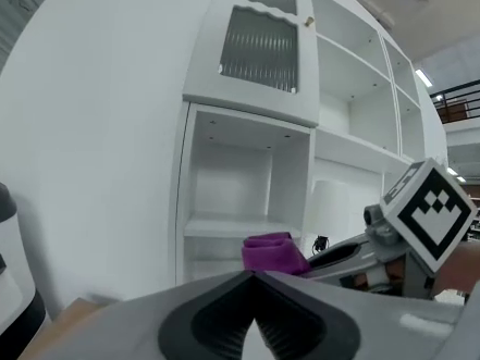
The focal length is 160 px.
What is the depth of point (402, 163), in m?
0.50
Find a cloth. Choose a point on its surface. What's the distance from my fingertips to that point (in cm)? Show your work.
Where the fingertips would meet: pixel (263, 265), depth ≈ 11.0 cm
Cloth: pixel (271, 251), depth ≈ 17.4 cm
Ahead = object depth - fingertip depth = 17.4 - 11.0 = 6.4 cm
Right of the fingertips ≈ 1.3 cm
Down from the fingertips ≈ 1.5 cm
Distance = √(ahead² + right² + down²) = √(6.4² + 1.3² + 1.5²) = 6.7 cm
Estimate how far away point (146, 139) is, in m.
0.47
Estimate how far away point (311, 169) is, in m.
0.36
